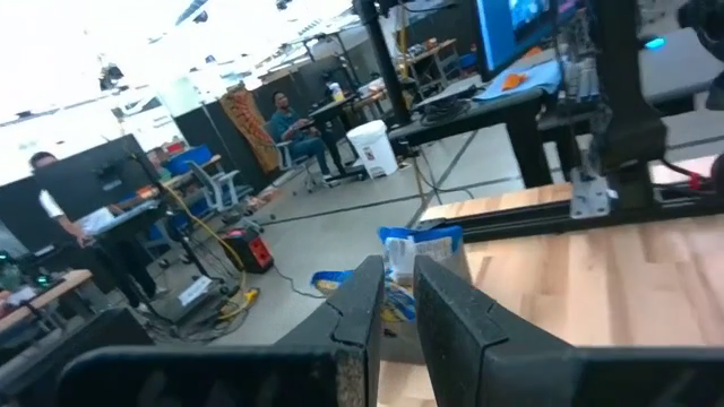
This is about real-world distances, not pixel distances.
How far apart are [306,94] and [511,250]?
463.1 cm

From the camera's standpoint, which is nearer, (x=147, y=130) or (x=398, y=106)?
(x=398, y=106)

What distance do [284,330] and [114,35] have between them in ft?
14.24

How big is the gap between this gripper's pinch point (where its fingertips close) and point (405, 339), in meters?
0.38

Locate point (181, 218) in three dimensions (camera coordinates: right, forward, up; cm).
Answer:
(-166.2, 330.4, -10.7)

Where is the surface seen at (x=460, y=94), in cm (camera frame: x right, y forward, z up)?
(29.0, 110.7, 34.1)

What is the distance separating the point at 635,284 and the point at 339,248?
271.0 centimetres

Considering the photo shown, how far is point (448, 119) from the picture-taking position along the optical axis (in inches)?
39.82

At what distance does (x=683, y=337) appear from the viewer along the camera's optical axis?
0.35 meters

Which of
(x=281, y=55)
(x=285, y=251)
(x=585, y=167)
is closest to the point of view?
(x=585, y=167)

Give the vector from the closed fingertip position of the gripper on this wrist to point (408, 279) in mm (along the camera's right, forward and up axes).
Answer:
(54, 425, -87)

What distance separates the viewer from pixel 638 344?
0.37 meters

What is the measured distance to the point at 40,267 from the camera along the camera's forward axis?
7.700ft

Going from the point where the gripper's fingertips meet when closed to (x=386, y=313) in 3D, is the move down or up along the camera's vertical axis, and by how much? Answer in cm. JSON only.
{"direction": "down", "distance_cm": 11.3}

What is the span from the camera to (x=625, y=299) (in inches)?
16.69

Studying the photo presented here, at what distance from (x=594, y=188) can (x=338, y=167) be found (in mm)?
4271

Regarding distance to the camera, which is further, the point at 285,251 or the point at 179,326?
the point at 285,251

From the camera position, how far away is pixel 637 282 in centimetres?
43.7

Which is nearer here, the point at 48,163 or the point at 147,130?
the point at 48,163

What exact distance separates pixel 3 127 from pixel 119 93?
1.15m

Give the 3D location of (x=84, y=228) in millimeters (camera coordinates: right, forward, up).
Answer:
(-2066, 2666, -162)

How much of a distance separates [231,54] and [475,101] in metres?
4.95

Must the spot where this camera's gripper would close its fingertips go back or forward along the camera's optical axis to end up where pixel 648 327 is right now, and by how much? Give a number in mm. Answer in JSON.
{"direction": "forward", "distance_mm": 270}

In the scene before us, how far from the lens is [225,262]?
351.2 cm

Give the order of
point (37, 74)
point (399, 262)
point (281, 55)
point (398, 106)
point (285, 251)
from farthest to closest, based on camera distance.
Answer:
point (281, 55) > point (37, 74) > point (285, 251) > point (398, 106) > point (399, 262)

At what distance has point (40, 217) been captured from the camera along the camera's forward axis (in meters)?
2.60

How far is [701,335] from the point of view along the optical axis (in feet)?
1.15
